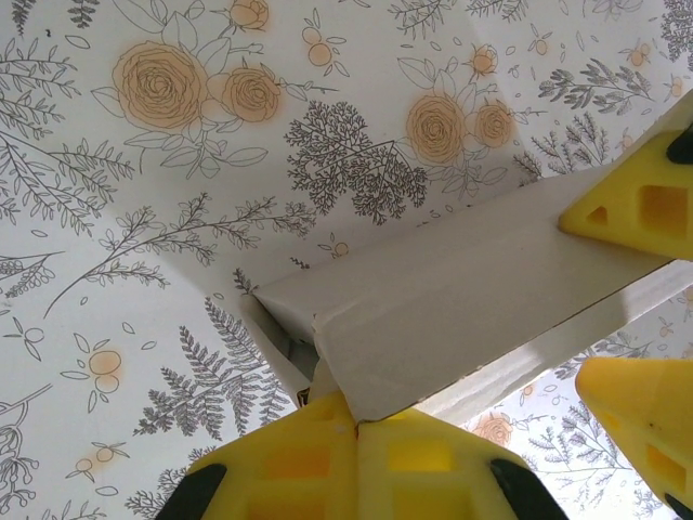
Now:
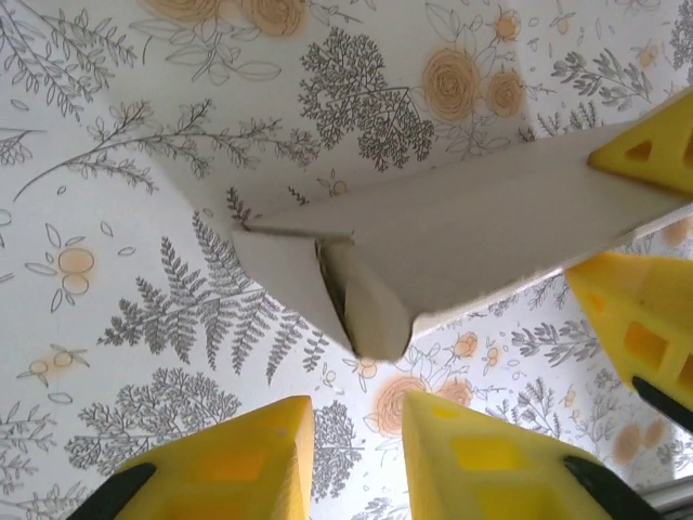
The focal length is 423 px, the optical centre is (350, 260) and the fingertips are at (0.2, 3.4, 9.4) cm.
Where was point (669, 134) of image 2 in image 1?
[623, 201]
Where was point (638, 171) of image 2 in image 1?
[602, 234]
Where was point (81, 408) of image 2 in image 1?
[127, 498]
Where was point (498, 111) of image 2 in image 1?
[489, 142]
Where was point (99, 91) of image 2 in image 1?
[105, 206]
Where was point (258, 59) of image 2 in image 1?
[244, 146]
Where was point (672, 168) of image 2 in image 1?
[631, 230]
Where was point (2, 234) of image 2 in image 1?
[38, 349]
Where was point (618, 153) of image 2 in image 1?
[581, 217]
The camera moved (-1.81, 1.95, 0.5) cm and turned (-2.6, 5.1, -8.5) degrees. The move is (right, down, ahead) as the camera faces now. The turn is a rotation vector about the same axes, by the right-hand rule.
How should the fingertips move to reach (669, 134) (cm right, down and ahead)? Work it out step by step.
Same point in image 1: (623, 201)
Lens distortion: small
With the camera's turn undone = (623, 201) rotated by (2.6, -5.1, 8.5) degrees = (580, 221)
Shift in x = 580 − 669 = -89 px
Pixels from centre = 580 − 350 = 230 px
Depth = (focal length × move right − pixels from centre × move ahead) ÷ shift = (423 × (-1.81) − 230 × 0.5) ÷ (-89) = (-765.63 − 115) ÷ (-89) = -880.63 ÷ (-89) = 9.9 cm
Right of the camera = (x − centre x) × depth ÷ focal length = (669 − 350) × 9.9 ÷ 423 = 7.5 cm
Down from the camera = (y − centre y) × depth ÷ focal length = (134 − 260) × 9.9 ÷ 423 = -2.9 cm
From the fingertips = (right, down, depth) − fingertips = (7.5, -2.9, 9.9) − (0.2, 3.4, 9.4) = (7.3, -6.3, 0.5) cm
Is that point where the fingertips would close? no
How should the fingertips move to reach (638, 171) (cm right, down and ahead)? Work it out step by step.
Same point in image 1: (602, 234)
Lens distortion: small
With the camera's turn undone = (602, 234) rotated by (2.6, -5.1, 8.5) degrees = (556, 250)
Shift in x = 556 − 638 = -82 px
Pixels from centre = 556 − 350 = 206 px
Depth = (focal length × move right − pixels from centre × move ahead) ÷ shift = (423 × (-1.81) − 206 × 0.5) ÷ (-82) = (-765.63 − 103) ÷ (-82) = -868.63 ÷ (-82) = 10.6 cm
Right of the camera = (x − centre x) × depth ÷ focal length = (638 − 350) × 10.6 ÷ 423 = 7.2 cm
Down from the camera = (y − centre y) × depth ÷ focal length = (171 − 260) × 10.6 ÷ 423 = -2.2 cm
From the fingertips = (right, down, depth) − fingertips = (7.2, -2.2, 10.6) − (0.2, 3.4, 9.4) = (7.0, -5.6, 1.2) cm
Is that point where the fingertips would close? no
